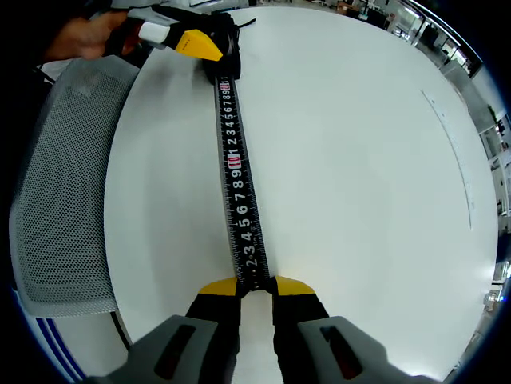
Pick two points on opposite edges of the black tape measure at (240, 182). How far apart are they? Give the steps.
Real size ~ 2.2 cm
Opposite edges: (222, 186), (252, 181)
Apparent size = sqrt((252 - 222)**2 + (186 - 181)**2) = 30 px
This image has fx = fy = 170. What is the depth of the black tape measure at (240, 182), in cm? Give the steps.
Depth = focal length * real size / apparent size = 170 * 2.2 / 30 = 12.5 cm
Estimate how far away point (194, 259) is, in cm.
13.4
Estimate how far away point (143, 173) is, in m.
0.154
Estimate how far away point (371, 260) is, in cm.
12.5
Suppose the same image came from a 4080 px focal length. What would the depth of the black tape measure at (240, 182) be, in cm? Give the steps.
Depth = focal length * real size / apparent size = 4080 * 2.2 / 30 = 299.2 cm
